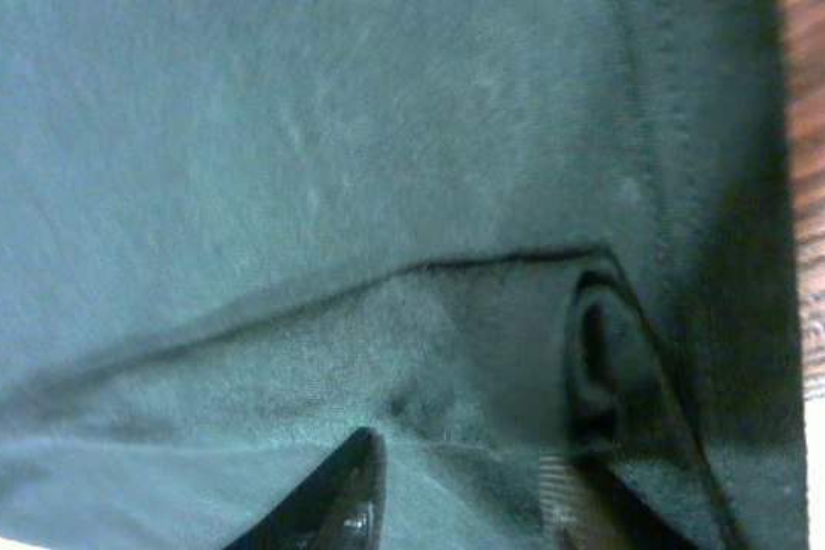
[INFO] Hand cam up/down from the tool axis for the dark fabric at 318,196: up
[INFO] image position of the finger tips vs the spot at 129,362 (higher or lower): lower
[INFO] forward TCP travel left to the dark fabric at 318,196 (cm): 2.6
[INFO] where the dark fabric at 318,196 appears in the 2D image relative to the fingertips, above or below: above
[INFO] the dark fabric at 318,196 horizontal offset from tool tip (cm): 2.9 left
